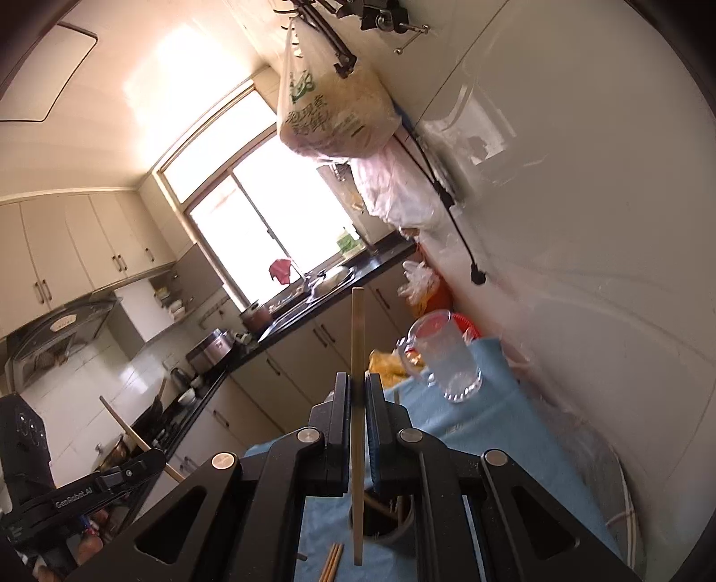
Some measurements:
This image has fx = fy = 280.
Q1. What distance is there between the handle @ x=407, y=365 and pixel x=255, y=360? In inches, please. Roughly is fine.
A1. Approximately 54 inches

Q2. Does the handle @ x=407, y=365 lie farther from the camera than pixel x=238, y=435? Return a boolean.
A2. False

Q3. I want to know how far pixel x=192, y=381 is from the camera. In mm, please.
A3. Approximately 1689 millimeters

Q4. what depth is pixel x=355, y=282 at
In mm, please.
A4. Approximately 1479 millimeters

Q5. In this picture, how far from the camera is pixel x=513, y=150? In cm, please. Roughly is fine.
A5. Approximately 23 centimeters

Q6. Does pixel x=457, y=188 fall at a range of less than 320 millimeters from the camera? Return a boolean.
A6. False

